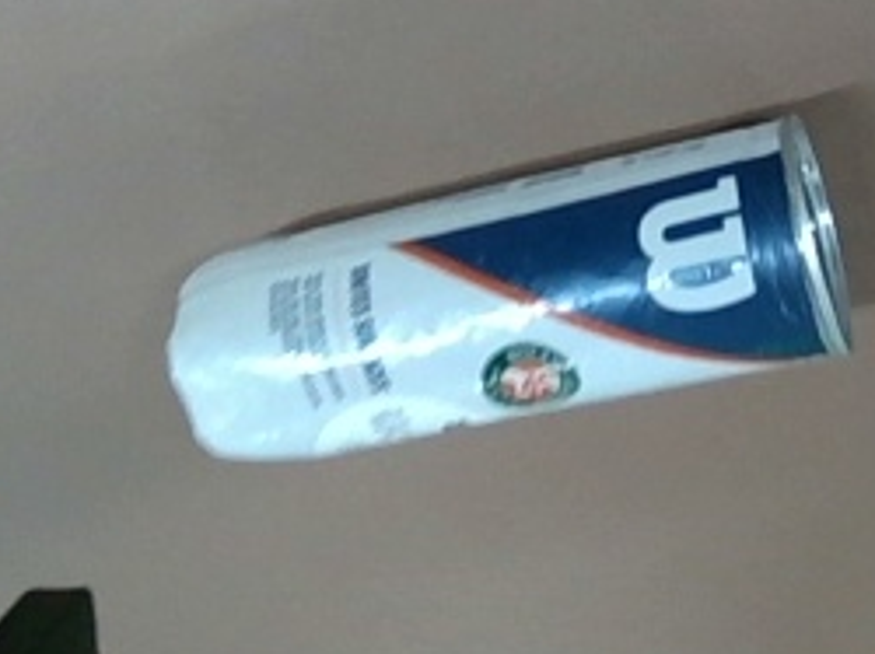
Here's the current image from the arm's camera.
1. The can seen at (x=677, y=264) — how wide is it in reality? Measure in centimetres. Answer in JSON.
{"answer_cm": 7.0}
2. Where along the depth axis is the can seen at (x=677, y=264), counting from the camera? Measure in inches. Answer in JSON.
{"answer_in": 15.1}
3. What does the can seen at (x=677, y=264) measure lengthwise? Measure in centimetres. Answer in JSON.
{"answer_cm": 21.1}
